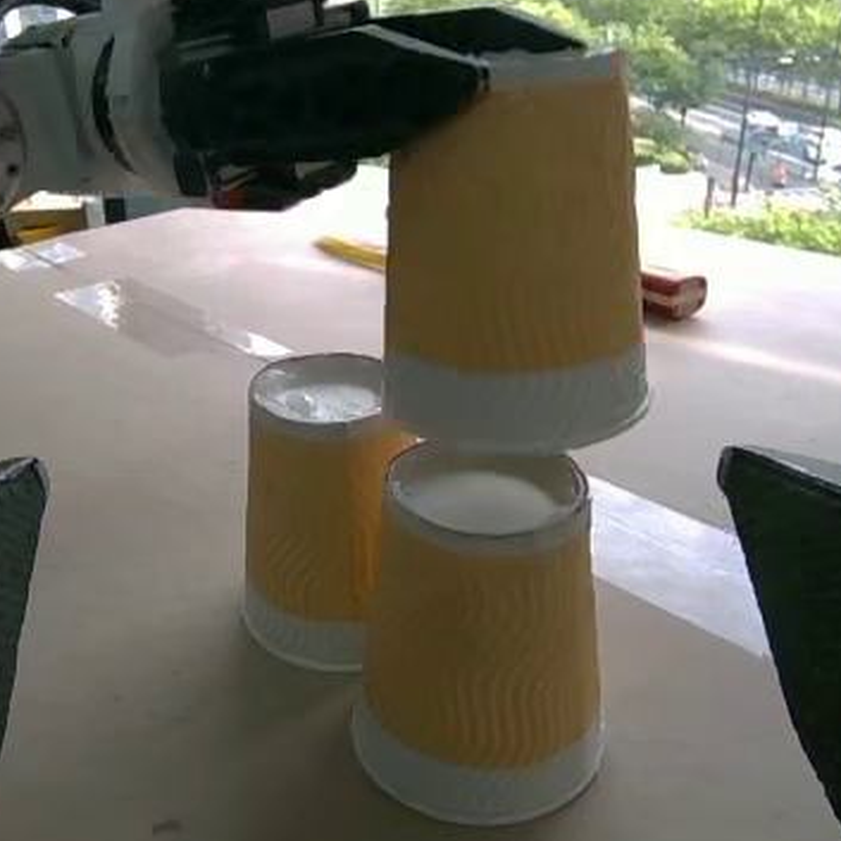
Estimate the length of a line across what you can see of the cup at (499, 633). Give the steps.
Physical size ≈ 5.9 cm
Endpoints: (370, 633), (596, 633)
Size in the image = 596 - 370 = 226 px
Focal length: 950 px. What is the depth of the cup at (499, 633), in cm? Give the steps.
Depth = focal length · physical size / size in the image = 950 · 5.9 / 226 = 24.8 cm
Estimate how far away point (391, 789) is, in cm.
25.7
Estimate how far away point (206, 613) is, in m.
0.337
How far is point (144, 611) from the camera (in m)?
0.341
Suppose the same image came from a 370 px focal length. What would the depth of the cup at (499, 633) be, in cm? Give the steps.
Depth = focal length · physical size / size in the image = 370 · 5.9 / 226 = 9.7 cm
